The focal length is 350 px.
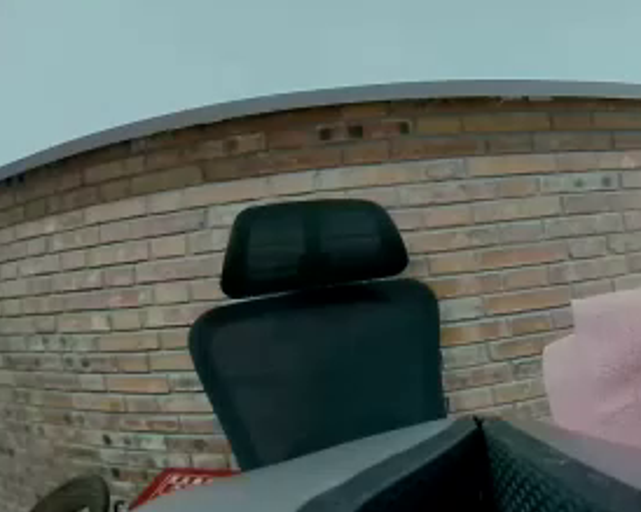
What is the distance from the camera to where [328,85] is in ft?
2.556

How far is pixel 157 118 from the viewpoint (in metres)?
0.912

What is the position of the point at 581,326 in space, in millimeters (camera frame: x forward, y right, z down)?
(150, 135, 41)

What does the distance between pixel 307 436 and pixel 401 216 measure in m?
0.556

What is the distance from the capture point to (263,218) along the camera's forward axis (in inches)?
29.21

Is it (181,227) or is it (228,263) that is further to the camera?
(181,227)

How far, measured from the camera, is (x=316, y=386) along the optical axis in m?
0.757

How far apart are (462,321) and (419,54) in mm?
674

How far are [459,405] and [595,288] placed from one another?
50.3 cm

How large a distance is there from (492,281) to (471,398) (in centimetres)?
32.7

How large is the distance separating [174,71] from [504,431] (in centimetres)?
105.7

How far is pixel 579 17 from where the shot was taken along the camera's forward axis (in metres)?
0.617

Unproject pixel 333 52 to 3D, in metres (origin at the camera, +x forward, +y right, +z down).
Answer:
(0.777, 0.002, -0.470)

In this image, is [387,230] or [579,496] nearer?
[579,496]

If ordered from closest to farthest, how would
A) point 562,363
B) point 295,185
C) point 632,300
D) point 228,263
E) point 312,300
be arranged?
point 632,300 < point 562,363 < point 228,263 < point 312,300 < point 295,185

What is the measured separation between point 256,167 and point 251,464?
0.709m

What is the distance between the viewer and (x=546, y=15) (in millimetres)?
641

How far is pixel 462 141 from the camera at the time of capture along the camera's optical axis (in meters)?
0.837

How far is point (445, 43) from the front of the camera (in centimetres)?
70.9

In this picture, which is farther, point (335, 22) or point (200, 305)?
point (200, 305)

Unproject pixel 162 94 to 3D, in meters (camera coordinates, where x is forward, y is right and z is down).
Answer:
(0.901, -0.425, -0.395)

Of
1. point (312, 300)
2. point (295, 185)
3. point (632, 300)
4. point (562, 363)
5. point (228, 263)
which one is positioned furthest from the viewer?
point (295, 185)

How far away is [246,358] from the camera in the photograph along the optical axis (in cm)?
76.4
